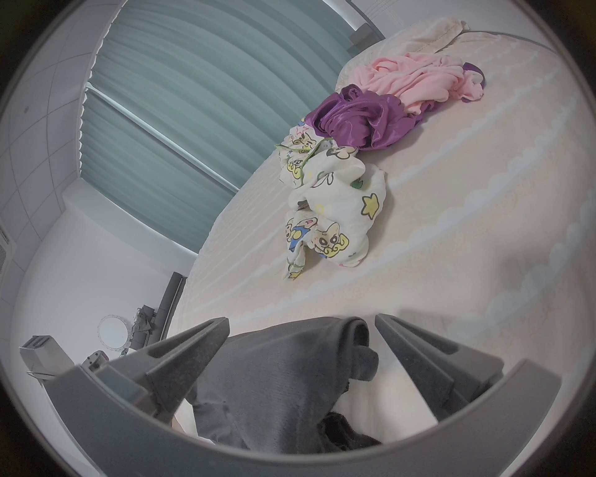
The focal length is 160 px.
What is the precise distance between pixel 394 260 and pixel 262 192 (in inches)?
21.59

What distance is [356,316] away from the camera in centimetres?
12.3

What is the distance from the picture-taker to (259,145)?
1.29 m

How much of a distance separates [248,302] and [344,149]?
267mm

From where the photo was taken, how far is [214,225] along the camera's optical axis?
132.0 cm

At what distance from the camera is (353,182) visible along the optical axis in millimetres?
158

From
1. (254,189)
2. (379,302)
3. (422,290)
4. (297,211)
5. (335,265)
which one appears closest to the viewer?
(422,290)

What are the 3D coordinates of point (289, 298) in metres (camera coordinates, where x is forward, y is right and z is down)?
(0.192, -0.010, 0.073)

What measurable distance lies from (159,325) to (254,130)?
99.19 inches

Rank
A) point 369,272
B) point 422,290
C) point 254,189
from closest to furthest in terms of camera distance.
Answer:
point 422,290 < point 369,272 < point 254,189

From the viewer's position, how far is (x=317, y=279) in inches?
6.88

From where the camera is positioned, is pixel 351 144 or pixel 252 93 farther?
pixel 252 93

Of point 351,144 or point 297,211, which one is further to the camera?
point 297,211

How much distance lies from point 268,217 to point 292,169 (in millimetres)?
195

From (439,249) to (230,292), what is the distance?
371 millimetres

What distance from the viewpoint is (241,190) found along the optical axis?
113.8 cm

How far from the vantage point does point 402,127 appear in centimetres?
14.7

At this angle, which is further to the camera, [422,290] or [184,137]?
[184,137]

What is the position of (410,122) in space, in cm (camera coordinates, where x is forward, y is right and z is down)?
(14.6, 14.0, -14.5)

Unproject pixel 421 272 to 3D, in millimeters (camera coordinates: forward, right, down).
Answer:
(101, 92, 25)

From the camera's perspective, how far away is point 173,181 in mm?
1475

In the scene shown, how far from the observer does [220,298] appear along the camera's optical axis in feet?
1.21

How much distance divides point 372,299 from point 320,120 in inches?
8.95
